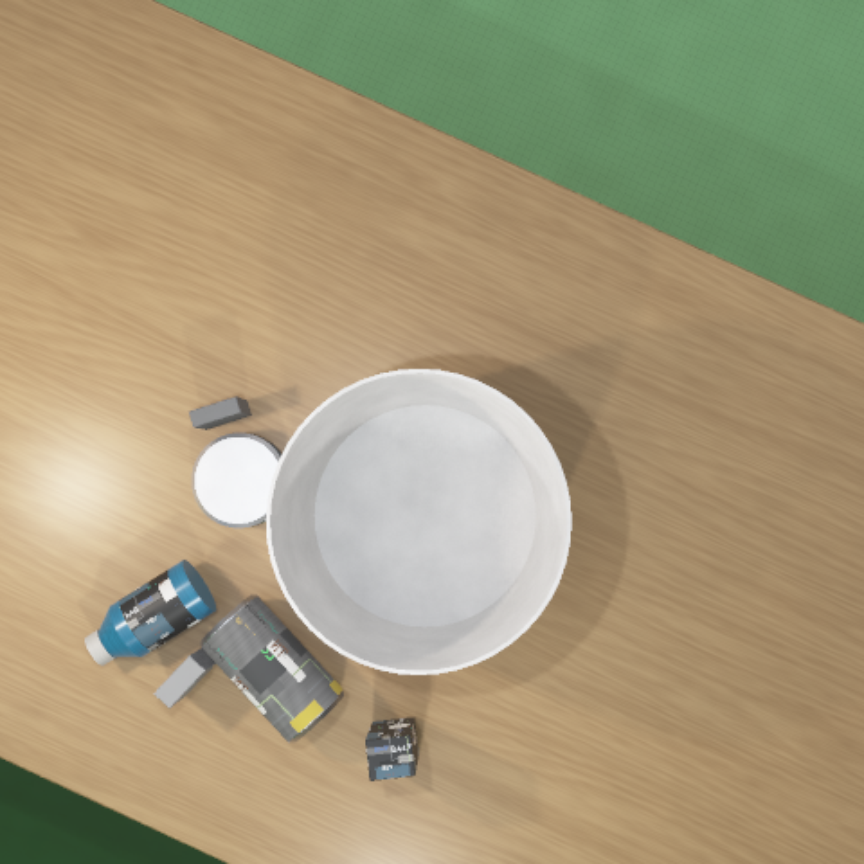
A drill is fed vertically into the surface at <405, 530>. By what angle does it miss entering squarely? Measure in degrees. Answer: 0
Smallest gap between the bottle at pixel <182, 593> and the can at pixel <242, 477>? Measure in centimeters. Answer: 4.4
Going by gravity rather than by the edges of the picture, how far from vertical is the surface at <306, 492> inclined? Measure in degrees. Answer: 9
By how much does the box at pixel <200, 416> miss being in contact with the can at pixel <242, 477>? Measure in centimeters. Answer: 1.2
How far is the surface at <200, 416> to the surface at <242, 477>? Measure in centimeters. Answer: 6.7
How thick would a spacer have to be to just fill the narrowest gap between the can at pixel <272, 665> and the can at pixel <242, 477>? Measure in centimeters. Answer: 6.0
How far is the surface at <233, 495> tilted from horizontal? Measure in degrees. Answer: 0
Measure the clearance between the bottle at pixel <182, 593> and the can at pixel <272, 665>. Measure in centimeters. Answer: 1.1
